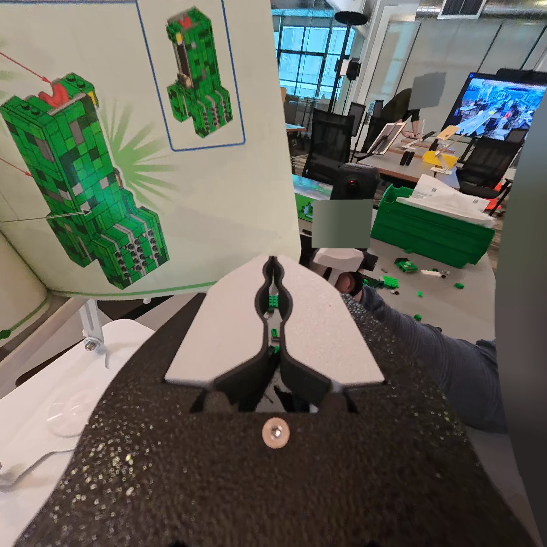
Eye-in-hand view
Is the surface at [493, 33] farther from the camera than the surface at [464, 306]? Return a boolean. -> true
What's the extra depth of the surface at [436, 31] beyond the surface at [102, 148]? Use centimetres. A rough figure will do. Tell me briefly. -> 479 centimeters, approximately.
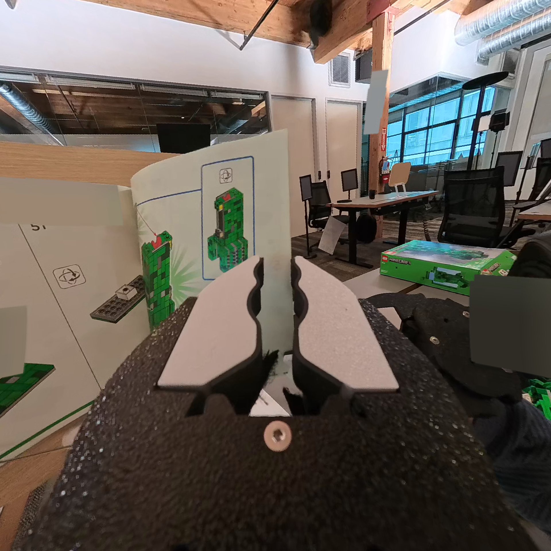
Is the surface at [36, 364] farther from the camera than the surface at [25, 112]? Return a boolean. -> false
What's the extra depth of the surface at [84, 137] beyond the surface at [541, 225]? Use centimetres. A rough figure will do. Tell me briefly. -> 96 centimeters, approximately.
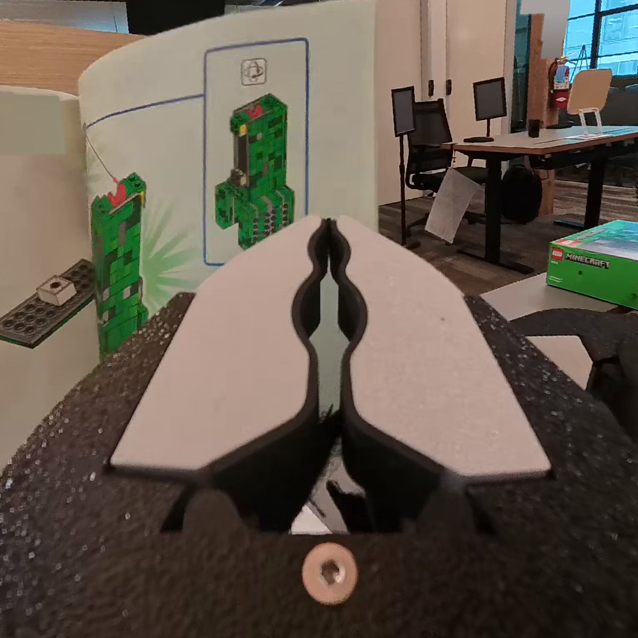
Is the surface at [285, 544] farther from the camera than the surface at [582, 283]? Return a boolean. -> false
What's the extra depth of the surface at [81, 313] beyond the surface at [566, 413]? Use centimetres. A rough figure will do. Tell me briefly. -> 15 centimeters, approximately.
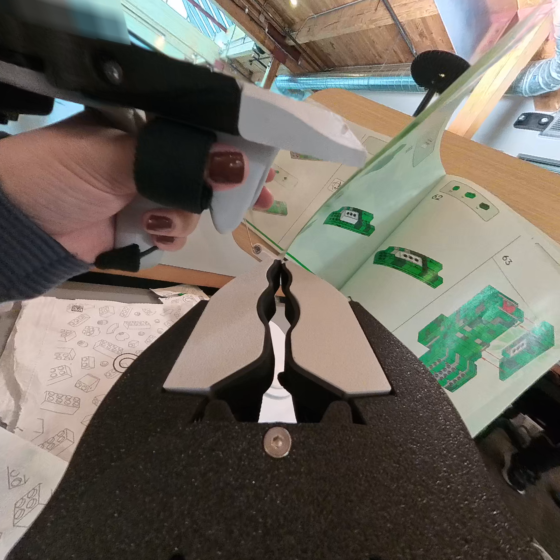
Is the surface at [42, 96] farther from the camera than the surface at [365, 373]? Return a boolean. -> true
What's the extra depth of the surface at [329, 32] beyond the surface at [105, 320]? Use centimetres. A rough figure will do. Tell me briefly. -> 358 centimeters, approximately.
